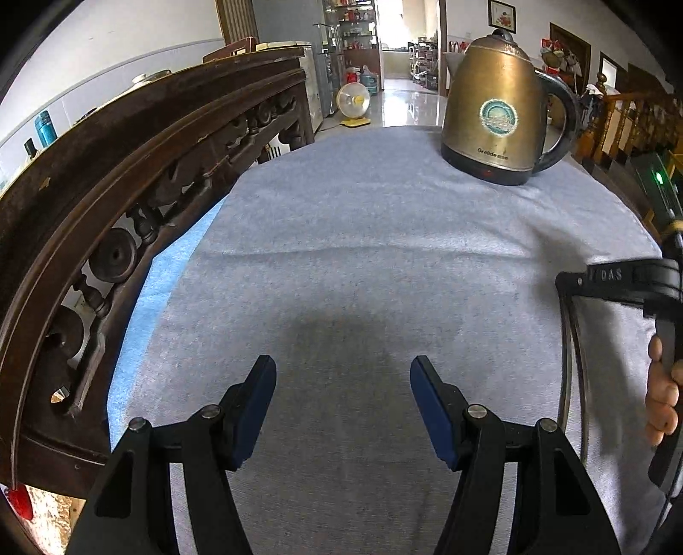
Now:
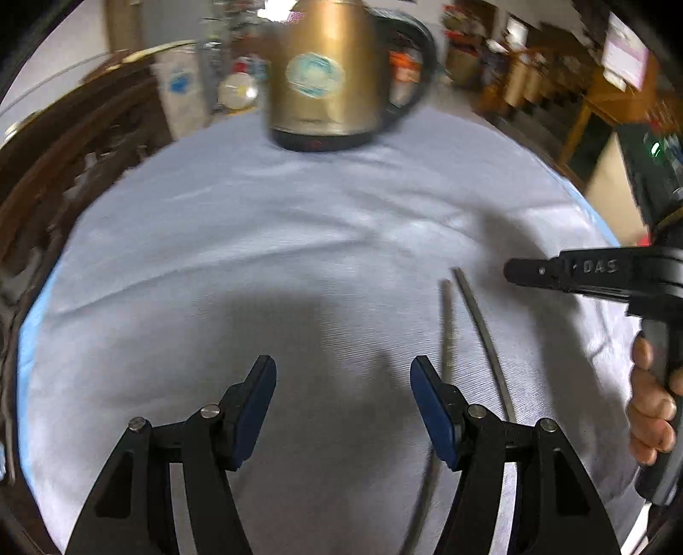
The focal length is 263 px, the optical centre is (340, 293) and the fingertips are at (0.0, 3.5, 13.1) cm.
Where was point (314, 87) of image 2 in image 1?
[497, 126]
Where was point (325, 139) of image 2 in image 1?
[494, 170]
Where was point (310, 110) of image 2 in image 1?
[489, 143]
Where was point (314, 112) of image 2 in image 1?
[491, 146]
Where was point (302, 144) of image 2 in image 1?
[475, 169]
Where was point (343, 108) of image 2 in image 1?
[511, 147]
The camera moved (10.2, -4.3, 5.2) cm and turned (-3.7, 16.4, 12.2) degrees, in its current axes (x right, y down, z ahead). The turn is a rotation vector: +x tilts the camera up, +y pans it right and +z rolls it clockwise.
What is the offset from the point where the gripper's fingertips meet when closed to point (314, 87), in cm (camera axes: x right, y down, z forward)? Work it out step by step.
Match in image 1: (497, 126)
Lens distortion: too large to triangulate
Depth ≈ 21.4 cm
Right of the camera ≈ -2.8 cm
Down from the camera ≈ -21.8 cm
From the fingertips = (right, down, depth) − fingertips = (-2.8, -21.8, 21.4) − (0.0, 3.5, 13.1) = (-2.8, -25.3, 8.3) cm
If I closed now, would that point be between the fingertips? no
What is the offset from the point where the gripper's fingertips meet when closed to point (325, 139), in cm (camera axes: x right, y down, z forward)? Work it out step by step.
Match in image 1: (494, 170)
Lens distortion: too large to triangulate
Depth ≈ 26.7 cm
Right of the camera ≈ -1.8 cm
Down from the camera ≈ -17.8 cm
From the fingertips = (right, down, depth) − fingertips = (-1.8, -17.8, 26.7) − (0.0, 3.5, 13.1) = (-1.8, -21.3, 13.6) cm
If I closed now, would that point be between the fingertips? no
